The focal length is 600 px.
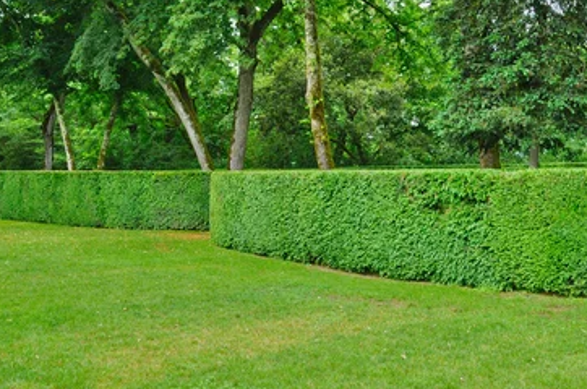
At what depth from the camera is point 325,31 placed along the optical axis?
68.6 feet

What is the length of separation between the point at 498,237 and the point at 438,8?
777cm

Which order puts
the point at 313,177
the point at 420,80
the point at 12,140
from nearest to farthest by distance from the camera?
1. the point at 313,177
2. the point at 420,80
3. the point at 12,140

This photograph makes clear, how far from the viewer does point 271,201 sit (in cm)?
1237

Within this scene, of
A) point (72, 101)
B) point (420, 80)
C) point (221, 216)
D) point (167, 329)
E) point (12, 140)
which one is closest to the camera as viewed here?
point (167, 329)

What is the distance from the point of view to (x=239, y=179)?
13465 mm

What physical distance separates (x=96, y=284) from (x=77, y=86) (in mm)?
15362

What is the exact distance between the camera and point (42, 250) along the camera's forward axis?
13.1 m

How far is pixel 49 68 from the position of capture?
21301mm

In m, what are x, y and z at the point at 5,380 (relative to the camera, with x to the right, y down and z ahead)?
(-2.45, 1.58, 5.50)

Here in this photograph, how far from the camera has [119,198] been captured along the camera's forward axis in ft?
59.6

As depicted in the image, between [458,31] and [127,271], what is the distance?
8484mm

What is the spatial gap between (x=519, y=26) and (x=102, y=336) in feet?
33.1

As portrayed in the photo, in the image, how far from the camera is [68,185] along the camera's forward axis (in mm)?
19542

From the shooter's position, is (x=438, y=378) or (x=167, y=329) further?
(x=167, y=329)

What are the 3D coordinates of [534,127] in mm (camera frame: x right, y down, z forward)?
(5018, -1402, 12163)

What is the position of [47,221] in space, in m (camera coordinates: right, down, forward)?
(-7.85, 0.84, 20.36)

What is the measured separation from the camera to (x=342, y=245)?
1085cm

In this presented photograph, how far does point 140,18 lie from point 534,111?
36.1 ft

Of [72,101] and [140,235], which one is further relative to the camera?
[72,101]

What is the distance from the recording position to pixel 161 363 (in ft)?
19.0

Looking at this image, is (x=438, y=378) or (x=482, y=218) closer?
(x=438, y=378)

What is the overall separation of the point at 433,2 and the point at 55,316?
13.9m
